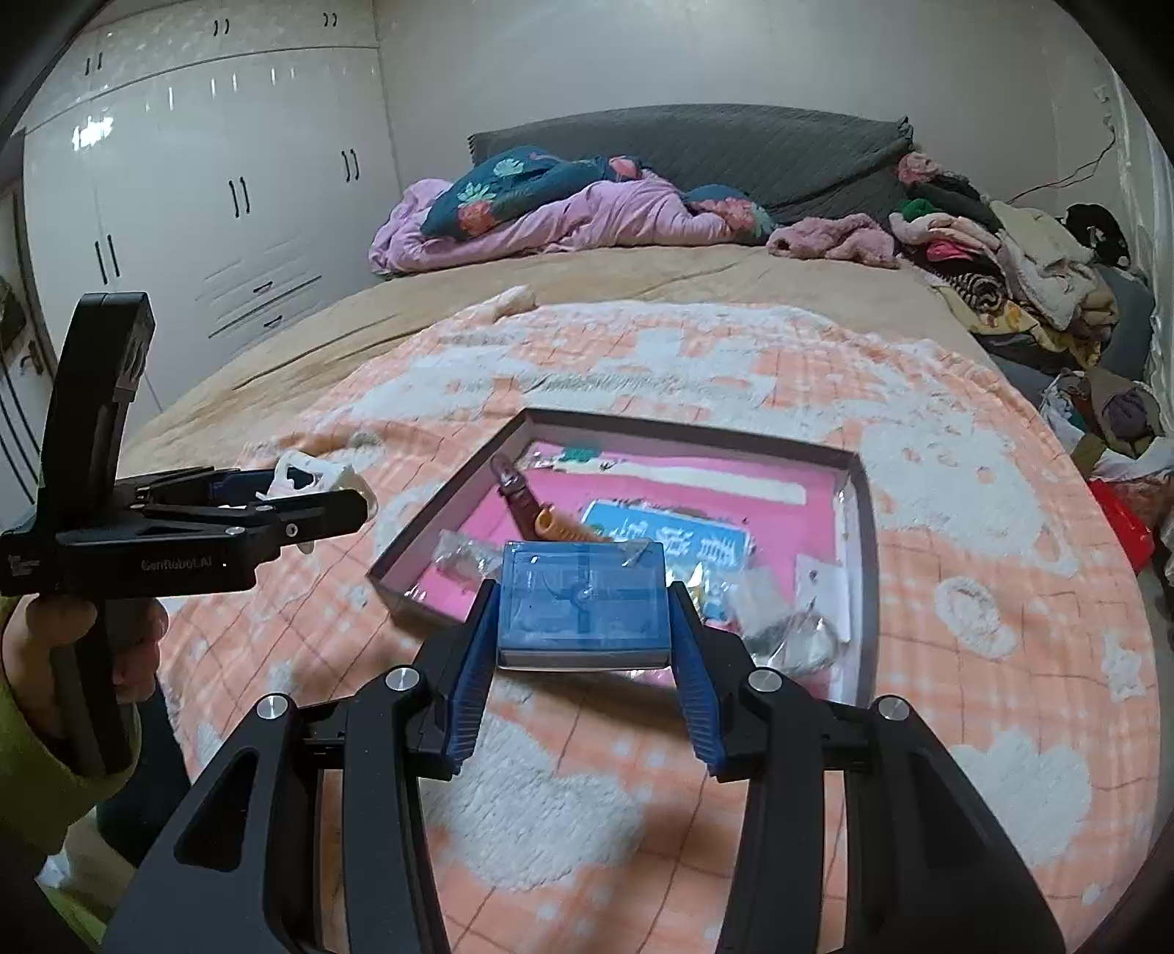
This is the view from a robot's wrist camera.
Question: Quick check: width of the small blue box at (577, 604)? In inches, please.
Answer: 1.6 in

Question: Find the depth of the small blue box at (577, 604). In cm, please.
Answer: 10.6 cm

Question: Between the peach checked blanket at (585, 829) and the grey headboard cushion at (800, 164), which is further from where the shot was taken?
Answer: the grey headboard cushion

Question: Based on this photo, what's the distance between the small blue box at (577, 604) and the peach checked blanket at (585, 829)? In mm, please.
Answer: 158 mm

